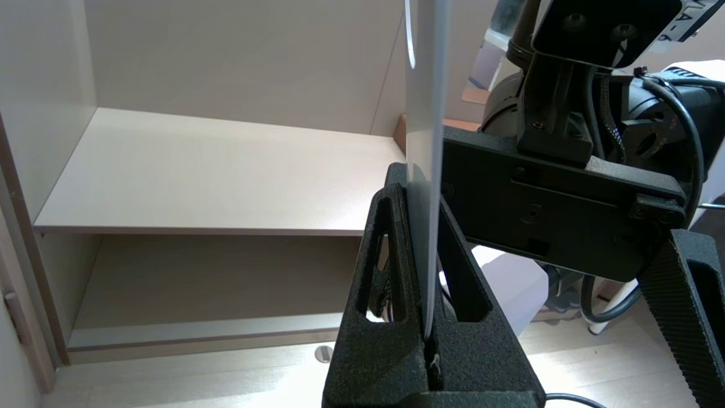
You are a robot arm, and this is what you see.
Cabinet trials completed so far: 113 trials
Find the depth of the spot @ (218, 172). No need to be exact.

34 in.

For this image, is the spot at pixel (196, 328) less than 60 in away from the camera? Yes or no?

Yes.

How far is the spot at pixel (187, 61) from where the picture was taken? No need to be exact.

36 in.

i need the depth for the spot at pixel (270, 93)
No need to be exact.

40 in.

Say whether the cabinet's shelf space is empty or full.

The cabinet's shelf space is empty.

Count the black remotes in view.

There are no black remotes in view.

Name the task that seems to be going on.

Possibly opening or closing a cabinet door

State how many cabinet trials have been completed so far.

So far, 113 trials have been completed.

